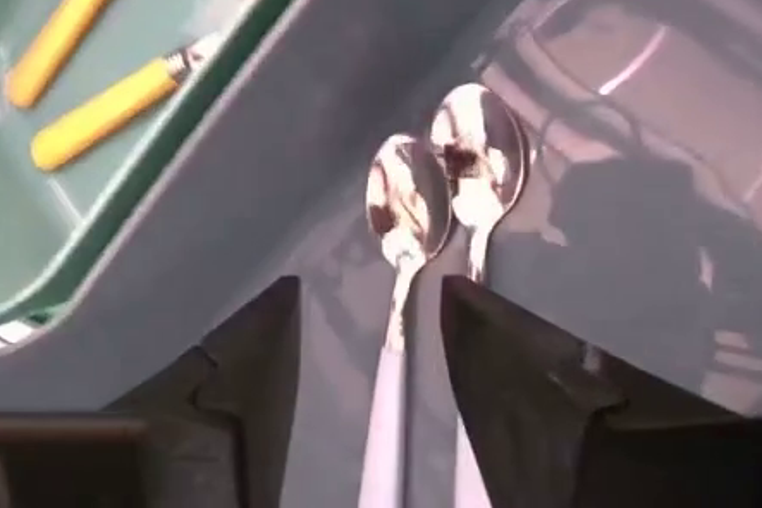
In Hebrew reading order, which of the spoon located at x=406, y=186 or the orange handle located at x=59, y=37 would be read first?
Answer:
the spoon
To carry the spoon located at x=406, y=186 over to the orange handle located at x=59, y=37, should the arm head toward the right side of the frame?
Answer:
no
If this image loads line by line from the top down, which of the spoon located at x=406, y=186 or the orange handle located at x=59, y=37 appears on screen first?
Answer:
the orange handle
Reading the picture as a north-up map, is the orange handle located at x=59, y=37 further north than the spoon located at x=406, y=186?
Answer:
yes
